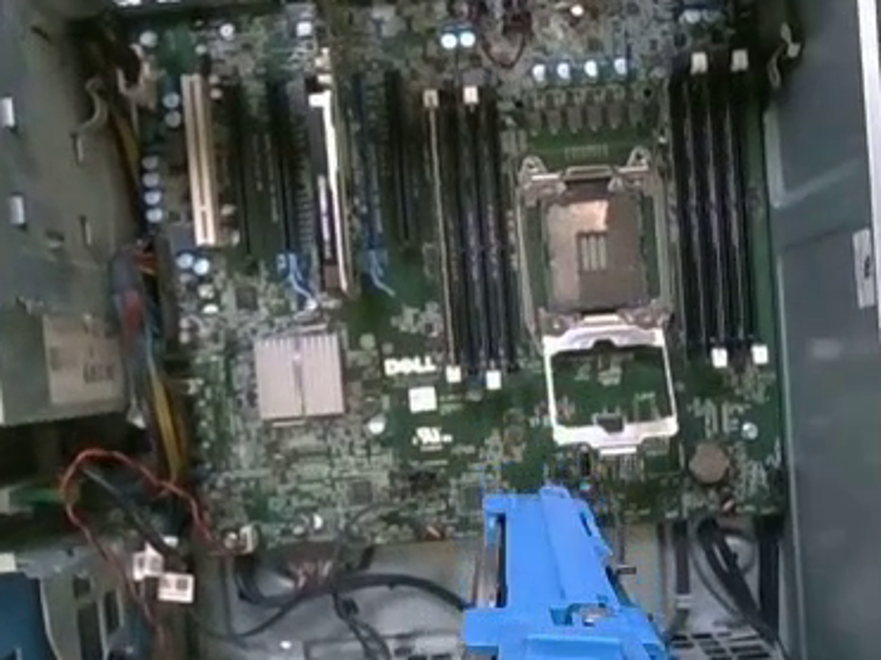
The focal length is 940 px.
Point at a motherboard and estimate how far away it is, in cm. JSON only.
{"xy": [457, 210], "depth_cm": 48.7}
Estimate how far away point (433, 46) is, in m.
0.48
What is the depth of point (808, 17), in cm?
40.9
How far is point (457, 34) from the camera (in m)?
0.48
